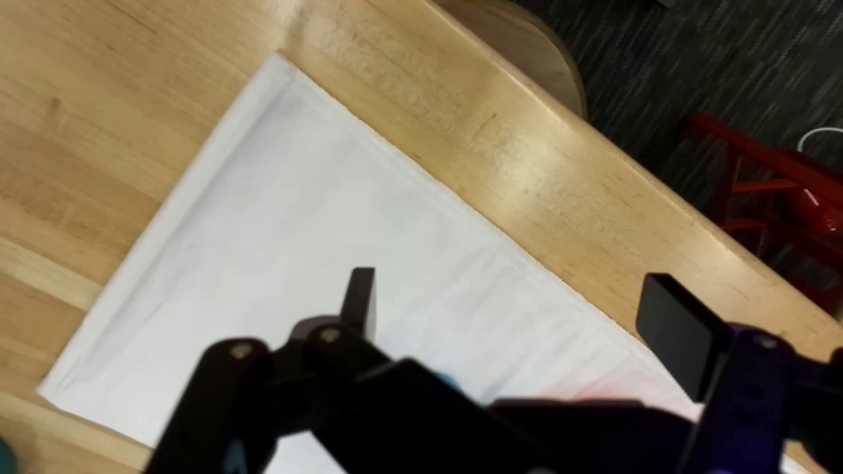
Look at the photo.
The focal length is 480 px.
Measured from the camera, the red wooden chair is 130 cm away.
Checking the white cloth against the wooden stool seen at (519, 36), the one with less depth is the white cloth.
